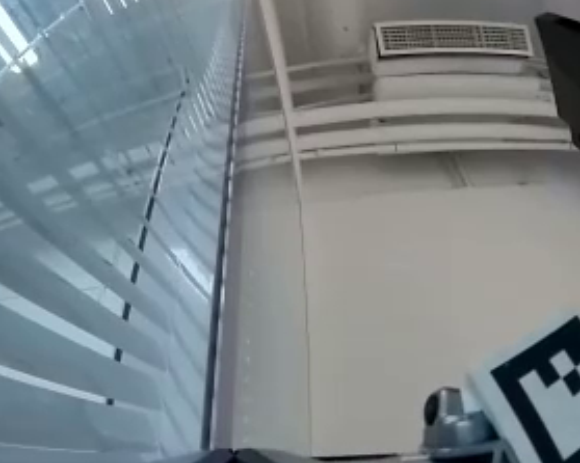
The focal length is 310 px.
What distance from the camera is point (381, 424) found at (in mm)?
1243

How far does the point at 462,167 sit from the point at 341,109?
1.022 metres

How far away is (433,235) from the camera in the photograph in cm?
184.4

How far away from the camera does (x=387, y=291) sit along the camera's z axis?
5.364 feet

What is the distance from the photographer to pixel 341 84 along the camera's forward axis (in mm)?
2171

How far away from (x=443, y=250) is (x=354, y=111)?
3.057ft

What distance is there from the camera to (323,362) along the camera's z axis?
141.3cm

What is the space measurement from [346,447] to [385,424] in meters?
0.206

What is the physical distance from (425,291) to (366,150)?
3.011ft

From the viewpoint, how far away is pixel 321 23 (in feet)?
6.556

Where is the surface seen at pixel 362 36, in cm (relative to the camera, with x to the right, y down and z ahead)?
(53.0, -133.6, 206.6)

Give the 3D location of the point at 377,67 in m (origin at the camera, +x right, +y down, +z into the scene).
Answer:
(0.523, -0.951, 1.787)

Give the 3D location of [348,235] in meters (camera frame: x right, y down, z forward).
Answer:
(0.340, 0.021, 1.867)

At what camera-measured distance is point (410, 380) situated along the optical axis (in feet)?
4.448

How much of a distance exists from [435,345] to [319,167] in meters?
1.380

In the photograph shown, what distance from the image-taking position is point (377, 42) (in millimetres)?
1677

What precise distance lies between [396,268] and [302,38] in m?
1.630

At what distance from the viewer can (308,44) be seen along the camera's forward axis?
2106mm
